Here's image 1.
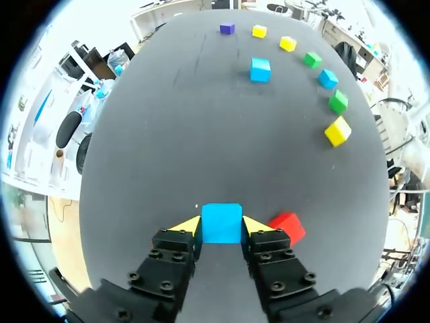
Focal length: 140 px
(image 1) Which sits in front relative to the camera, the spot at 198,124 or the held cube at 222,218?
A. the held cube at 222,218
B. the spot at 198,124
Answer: A.
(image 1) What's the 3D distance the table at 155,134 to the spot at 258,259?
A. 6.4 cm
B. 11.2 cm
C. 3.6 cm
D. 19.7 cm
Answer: D.
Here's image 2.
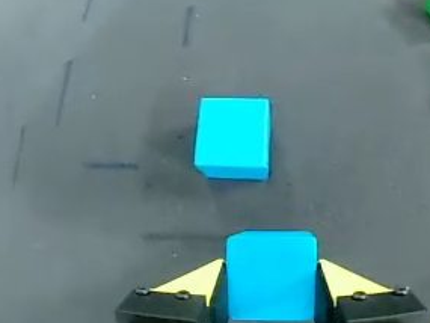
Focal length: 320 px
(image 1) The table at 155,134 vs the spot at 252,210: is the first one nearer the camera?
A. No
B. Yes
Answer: A.
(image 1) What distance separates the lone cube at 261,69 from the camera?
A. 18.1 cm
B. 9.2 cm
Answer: A.
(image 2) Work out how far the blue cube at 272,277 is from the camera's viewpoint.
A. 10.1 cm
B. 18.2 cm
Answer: A.
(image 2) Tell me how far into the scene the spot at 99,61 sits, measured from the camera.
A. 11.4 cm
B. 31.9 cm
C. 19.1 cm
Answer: C.
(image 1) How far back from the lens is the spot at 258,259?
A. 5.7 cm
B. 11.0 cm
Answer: A.
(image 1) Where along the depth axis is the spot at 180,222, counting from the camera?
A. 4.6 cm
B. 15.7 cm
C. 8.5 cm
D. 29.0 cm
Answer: B.
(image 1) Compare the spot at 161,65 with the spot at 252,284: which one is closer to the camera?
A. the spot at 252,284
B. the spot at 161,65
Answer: A.
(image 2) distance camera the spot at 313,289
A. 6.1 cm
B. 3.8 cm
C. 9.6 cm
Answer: C.
